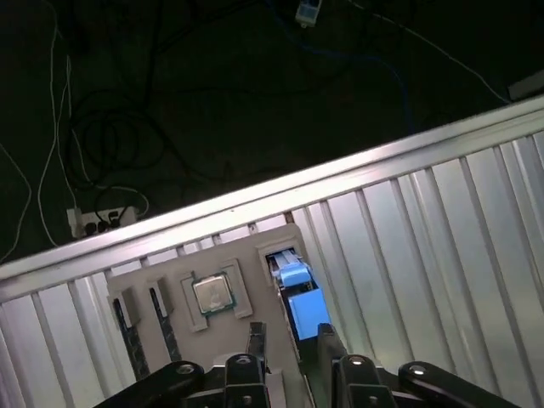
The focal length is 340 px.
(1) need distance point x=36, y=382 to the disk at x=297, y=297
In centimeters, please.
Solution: 32.7 centimeters
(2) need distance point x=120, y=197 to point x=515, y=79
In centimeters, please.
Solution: 150.5 centimeters
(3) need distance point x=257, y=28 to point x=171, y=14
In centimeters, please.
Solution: 30.6 centimeters
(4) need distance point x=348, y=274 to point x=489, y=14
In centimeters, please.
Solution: 137.6 centimeters
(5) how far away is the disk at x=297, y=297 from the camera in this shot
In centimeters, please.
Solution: 19.8 centimeters
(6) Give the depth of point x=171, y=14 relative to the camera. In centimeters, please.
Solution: 117.6 centimeters
